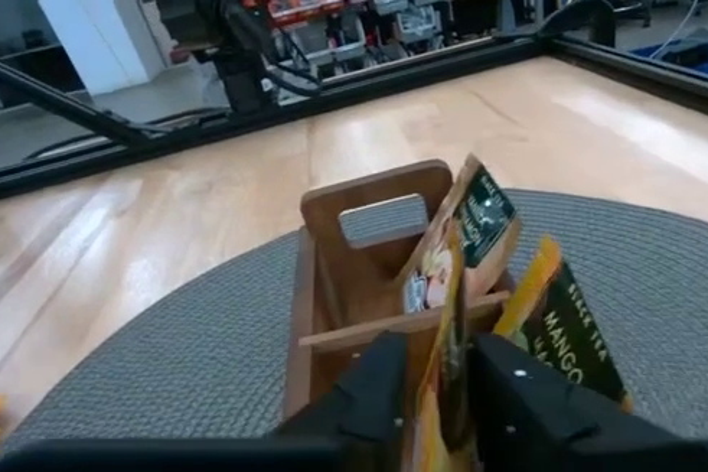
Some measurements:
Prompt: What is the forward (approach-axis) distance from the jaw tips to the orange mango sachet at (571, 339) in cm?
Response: 0.7 centimeters

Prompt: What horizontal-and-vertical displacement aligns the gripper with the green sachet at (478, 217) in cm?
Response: 2.0 centimeters right, 1.2 centimeters up

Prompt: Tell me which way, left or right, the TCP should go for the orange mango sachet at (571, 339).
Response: right

